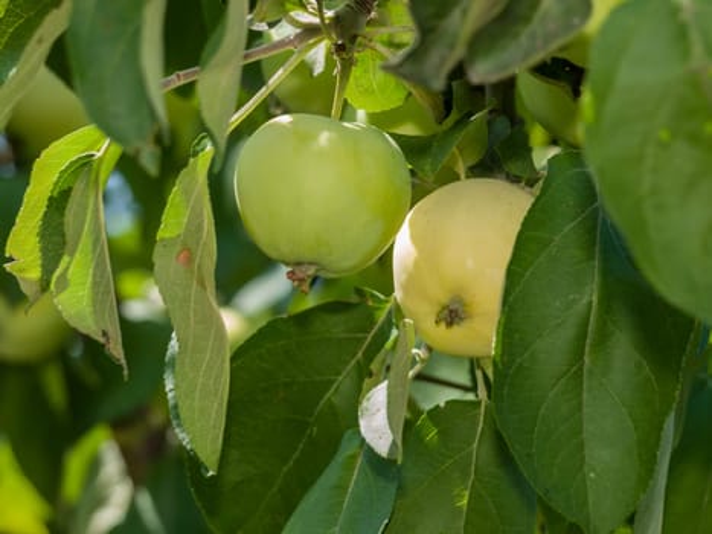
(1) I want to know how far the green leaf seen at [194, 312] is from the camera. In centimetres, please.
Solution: 69.1 centimetres
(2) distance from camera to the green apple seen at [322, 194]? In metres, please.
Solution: 0.681 metres
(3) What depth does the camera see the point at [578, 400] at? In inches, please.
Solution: 26.8 inches
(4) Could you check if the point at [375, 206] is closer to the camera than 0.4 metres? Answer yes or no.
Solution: no
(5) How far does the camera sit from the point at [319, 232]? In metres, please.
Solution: 0.686 metres
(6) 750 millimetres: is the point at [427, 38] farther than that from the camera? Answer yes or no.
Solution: no
